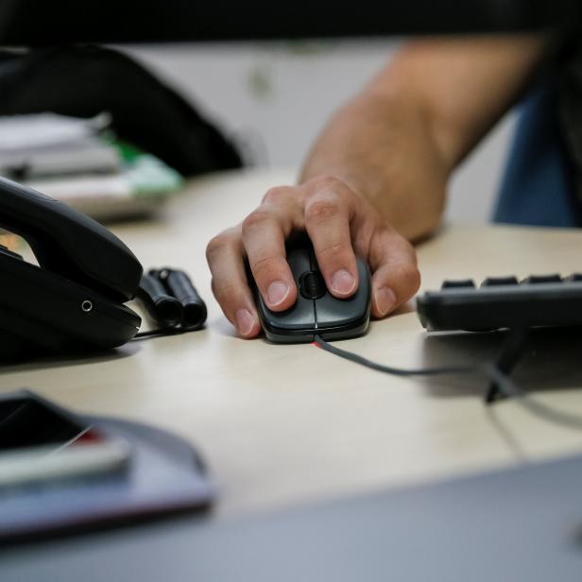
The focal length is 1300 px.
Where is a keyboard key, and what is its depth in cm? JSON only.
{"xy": [541, 279], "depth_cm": 56.4}
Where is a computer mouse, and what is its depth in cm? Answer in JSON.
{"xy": [316, 303], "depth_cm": 63.8}
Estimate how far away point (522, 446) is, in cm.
50.1
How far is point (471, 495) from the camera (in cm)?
47.6
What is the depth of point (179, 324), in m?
0.68
